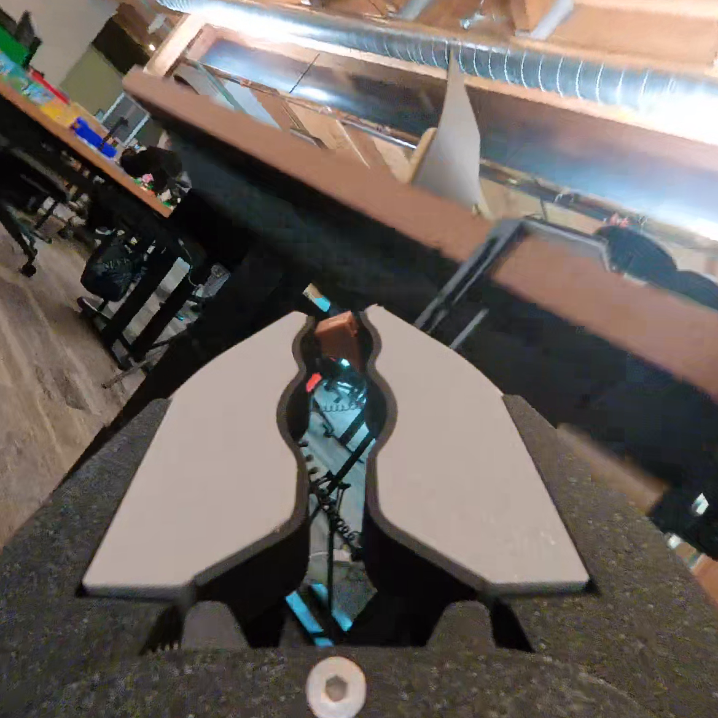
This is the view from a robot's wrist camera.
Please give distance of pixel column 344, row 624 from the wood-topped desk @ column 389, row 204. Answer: about 1.51 m
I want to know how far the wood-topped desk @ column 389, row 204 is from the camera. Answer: about 0.34 m
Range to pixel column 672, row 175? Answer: about 3.00 m
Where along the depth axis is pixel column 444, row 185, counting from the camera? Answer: about 1.14 m
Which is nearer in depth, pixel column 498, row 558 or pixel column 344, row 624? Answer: pixel column 498, row 558
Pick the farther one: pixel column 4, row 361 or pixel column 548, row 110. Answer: pixel column 548, row 110
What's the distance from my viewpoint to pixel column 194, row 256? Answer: about 2.06 m
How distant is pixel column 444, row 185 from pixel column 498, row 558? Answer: about 1.17 m
